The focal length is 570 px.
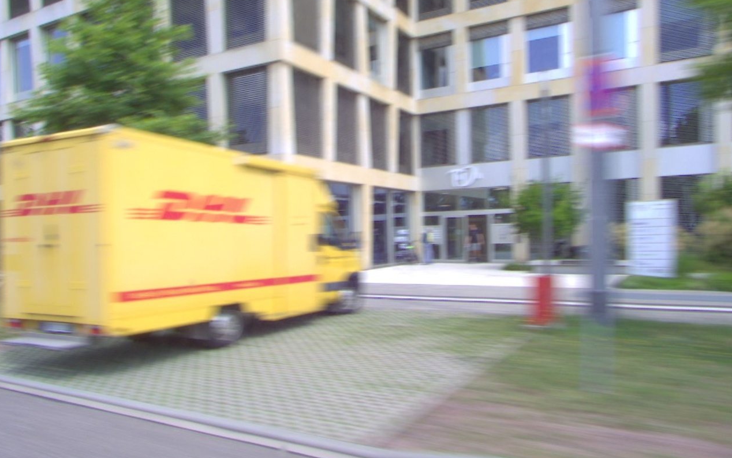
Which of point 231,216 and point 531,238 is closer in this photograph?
point 231,216

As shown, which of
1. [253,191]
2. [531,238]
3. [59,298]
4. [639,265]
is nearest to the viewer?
[59,298]

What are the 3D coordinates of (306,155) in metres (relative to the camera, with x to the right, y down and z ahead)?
(-2.19, -2.60, 20.92)

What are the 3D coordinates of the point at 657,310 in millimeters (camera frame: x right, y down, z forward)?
(5465, 1470, 10582)

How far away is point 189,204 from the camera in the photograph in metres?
7.55

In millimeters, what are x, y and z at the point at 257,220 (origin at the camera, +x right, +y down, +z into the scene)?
(-1687, -128, 8813)

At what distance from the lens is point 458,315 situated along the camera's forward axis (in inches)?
415

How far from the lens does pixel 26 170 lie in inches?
281

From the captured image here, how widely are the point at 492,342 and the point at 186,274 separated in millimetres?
4259

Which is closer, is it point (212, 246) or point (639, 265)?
point (212, 246)

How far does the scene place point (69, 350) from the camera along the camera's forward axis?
7.89m

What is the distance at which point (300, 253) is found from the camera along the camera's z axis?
32.1ft

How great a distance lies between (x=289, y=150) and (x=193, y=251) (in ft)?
40.3

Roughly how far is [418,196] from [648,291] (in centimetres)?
1620

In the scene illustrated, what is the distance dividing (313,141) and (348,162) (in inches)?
95.9

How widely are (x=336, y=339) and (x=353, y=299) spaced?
3291 mm

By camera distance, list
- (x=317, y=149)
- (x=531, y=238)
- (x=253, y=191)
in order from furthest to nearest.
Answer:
(x=531, y=238) → (x=317, y=149) → (x=253, y=191)

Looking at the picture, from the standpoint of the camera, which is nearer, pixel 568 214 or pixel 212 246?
pixel 212 246

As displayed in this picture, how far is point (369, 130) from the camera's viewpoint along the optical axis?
2511cm

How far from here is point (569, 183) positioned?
22.7 m

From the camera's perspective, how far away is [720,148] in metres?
22.3

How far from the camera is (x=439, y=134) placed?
31.9 meters

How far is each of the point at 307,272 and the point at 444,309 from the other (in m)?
3.19
